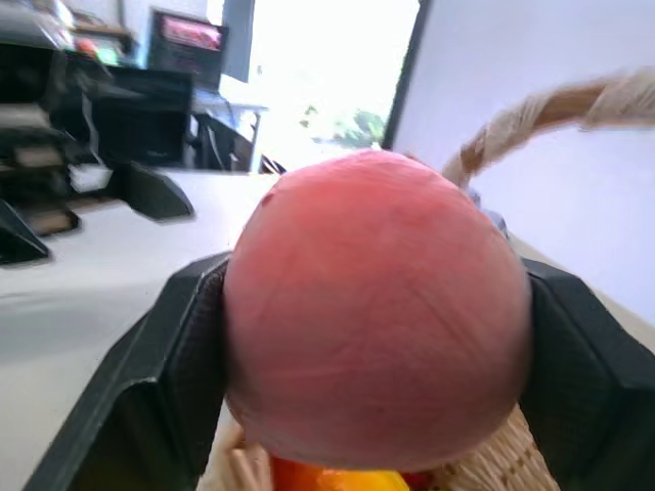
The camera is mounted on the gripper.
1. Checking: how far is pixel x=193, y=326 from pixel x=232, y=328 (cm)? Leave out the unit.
0.9
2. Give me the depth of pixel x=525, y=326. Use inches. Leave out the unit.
2.8
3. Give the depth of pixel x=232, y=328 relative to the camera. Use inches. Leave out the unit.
2.9
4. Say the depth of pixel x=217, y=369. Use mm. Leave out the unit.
75
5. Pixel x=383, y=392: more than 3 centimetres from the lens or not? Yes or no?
Yes
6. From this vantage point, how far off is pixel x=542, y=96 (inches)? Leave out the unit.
5.7
